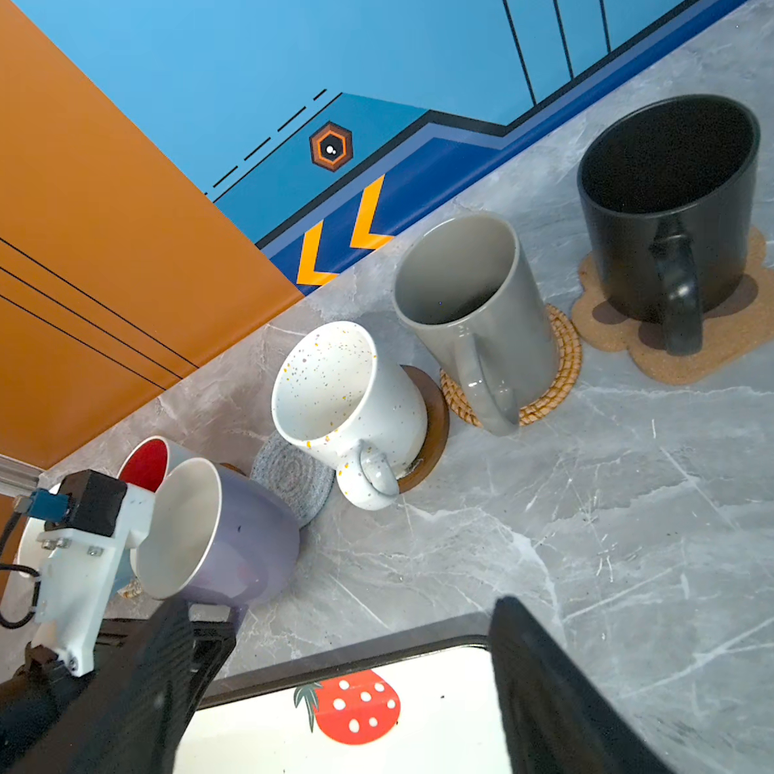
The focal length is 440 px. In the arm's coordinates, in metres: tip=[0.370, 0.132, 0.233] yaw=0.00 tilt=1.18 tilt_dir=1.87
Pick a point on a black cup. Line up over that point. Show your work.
Black cup: pixel (665, 191)
Spot straight below the gripper: (572, 669)
Offset right in the image: about 0.134 m
Offset up in the image: about 0.234 m
Image right, in the arm's axes = (cos(yaw), sin(yaw)) = (cos(0.00), sin(0.00)) = (1.000, 0.000)
Image up, in the arm's axes = (-sin(yaw), cos(yaw)) = (0.000, 1.000)
Move = offset right * image right + offset up * image up = 0.134 * (1.000, 0.000) + 0.234 * (0.000, 1.000) = (0.134, 0.234) m
New position = tip + move = (0.370, 0.132) + (0.134, 0.234) = (0.504, 0.366) m
Distance to move = sqrt(0.134^2 + 0.234^2) = 0.270 m
Already lined up (within 0.02 m)? 0.270 >= 0.02, so no
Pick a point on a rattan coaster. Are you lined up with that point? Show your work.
Rattan coaster: pixel (566, 370)
Spot straight below the gripper: (572, 669)
Offset right in the image: about 0.044 m
Offset up in the image: about 0.166 m
Image right, in the arm's axes = (cos(yaw), sin(yaw)) = (cos(0.00), sin(0.00)) = (1.000, 0.000)
Image up, in the arm's axes = (-sin(yaw), cos(yaw)) = (0.000, 1.000)
Move = offset right * image right + offset up * image up = 0.044 * (1.000, 0.000) + 0.166 * (0.000, 1.000) = (0.044, 0.166) m
New position = tip + move = (0.370, 0.132) + (0.044, 0.166) = (0.414, 0.298) m
Distance to move = sqrt(0.044^2 + 0.166^2) = 0.172 m
Lined up (within 0.02 m)? 0.172 >= 0.02, so no
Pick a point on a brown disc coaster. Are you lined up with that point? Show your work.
Brown disc coaster: pixel (434, 424)
Spot straight below the gripper: (572, 669)
Offset right in the image: about -0.057 m
Offset up in the image: about 0.155 m
Image right, in the arm's axes = (cos(yaw), sin(yaw)) = (cos(0.00), sin(0.00)) = (1.000, 0.000)
Image up, in the arm's axes = (-sin(yaw), cos(yaw)) = (0.000, 1.000)
Move = offset right * image right + offset up * image up = -0.057 * (1.000, 0.000) + 0.155 * (0.000, 1.000) = (-0.057, 0.155) m
New position = tip + move = (0.370, 0.132) + (-0.057, 0.155) = (0.313, 0.287) m
Distance to move = sqrt((-0.057)^2 + 0.155^2) = 0.165 m
Lined up (within 0.02 m)? 0.165 >= 0.02, so no
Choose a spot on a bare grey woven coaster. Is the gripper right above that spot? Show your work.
Bare grey woven coaster: pixel (294, 477)
Spot straight below the gripper: (572, 669)
Offset right in the image: about -0.204 m
Offset up in the image: about 0.149 m
Image right, in the arm's axes = (cos(yaw), sin(yaw)) = (cos(0.00), sin(0.00)) = (1.000, 0.000)
Image up, in the arm's axes = (-sin(yaw), cos(yaw)) = (0.000, 1.000)
Move = offset right * image right + offset up * image up = -0.204 * (1.000, 0.000) + 0.149 * (0.000, 1.000) = (-0.204, 0.149) m
New position = tip + move = (0.370, 0.132) + (-0.204, 0.149) = (0.166, 0.281) m
Distance to move = sqrt((-0.204)^2 + 0.149^2) = 0.253 m
Lined up (within 0.02 m)? 0.253 >= 0.02, so no
